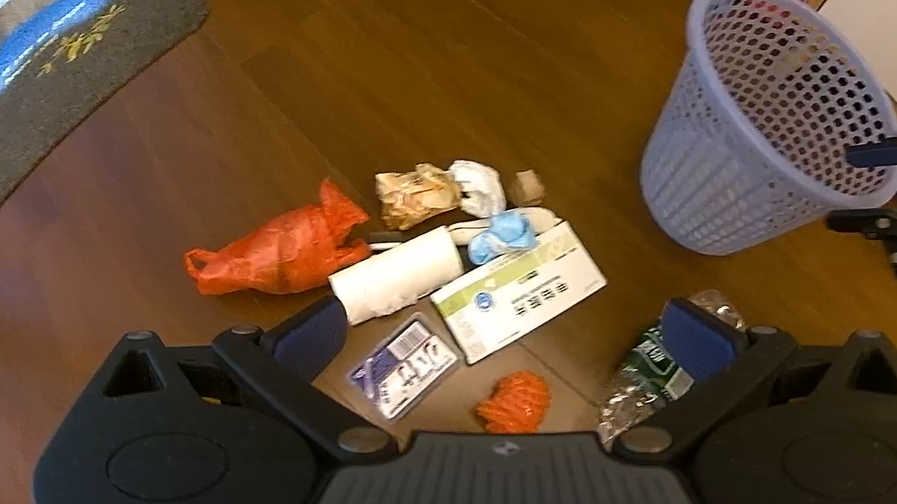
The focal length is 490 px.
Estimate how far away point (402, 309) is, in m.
0.413
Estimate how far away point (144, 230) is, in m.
0.400
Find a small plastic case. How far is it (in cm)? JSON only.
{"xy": [412, 358], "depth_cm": 38.9}
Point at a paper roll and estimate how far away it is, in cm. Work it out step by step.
Position in the image: (387, 282)
Edge pixels: (386, 250), (410, 303)
Apparent size = sqrt((410 - 386)**2 + (303 - 250)**2) = 58 px
Physical size ~ 5.0 cm
Distance from the camera = focal length * physical size / apparent size = 490 * 5.0 / 58 = 42.2 cm
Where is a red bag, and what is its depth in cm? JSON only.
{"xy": [293, 252], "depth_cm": 36.8}
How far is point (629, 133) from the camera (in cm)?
55.0
